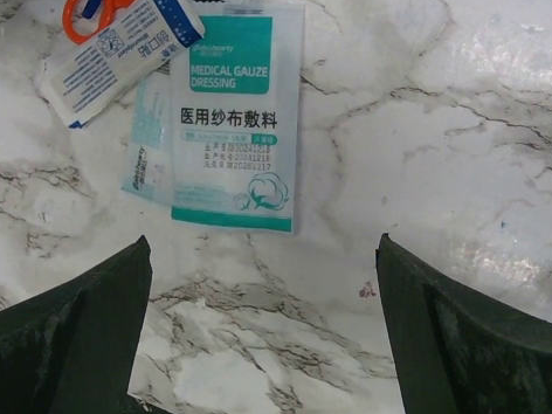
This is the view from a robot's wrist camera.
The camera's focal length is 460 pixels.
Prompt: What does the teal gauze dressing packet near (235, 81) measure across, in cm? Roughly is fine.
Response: 6 cm.

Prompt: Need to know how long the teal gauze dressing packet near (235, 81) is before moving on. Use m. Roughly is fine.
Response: 0.10 m.

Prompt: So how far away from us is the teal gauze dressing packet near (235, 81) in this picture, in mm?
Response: 195 mm.

